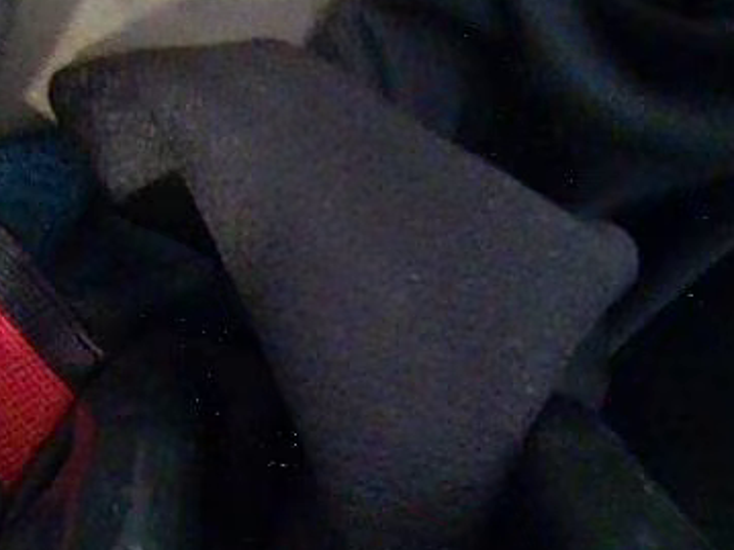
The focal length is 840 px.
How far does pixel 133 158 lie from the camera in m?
0.086

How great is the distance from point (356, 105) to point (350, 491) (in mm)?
37

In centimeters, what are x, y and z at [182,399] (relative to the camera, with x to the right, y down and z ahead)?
(-1.6, 1.1, 6.9)

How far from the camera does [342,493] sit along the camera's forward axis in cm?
6.8

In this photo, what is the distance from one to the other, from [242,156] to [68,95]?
0.027 m

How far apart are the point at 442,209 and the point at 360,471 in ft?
0.079

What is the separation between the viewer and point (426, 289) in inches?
2.79

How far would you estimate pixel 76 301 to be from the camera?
101 millimetres

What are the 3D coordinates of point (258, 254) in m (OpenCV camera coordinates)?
(-0.010, -0.002, 0.074)

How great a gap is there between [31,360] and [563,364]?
52 mm

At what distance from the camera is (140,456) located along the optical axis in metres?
0.064

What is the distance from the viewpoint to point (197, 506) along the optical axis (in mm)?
64

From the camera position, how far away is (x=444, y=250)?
73 millimetres

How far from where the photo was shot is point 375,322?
0.228 feet

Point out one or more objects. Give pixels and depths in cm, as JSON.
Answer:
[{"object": "crumpled clothes", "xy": [395, 277], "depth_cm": 7.1}]
